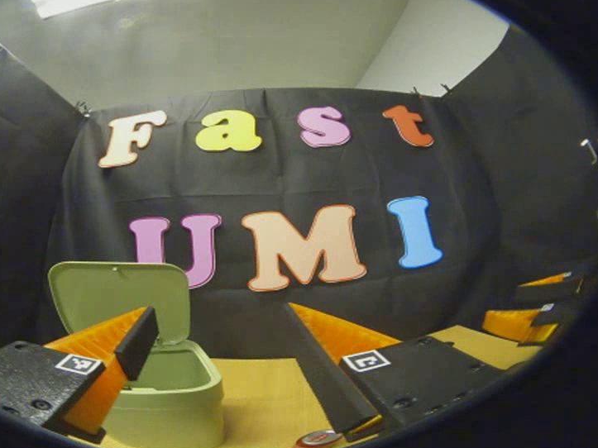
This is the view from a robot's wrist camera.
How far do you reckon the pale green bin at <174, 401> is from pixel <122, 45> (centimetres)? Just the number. 248
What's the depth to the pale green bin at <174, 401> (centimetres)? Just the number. 21
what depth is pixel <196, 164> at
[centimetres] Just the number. 84
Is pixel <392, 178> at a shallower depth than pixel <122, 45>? yes
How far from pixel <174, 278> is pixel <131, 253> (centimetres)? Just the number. 52
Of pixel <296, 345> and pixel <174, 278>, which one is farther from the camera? pixel <174, 278>
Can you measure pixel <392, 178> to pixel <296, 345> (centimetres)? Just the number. 87
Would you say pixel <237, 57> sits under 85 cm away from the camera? no
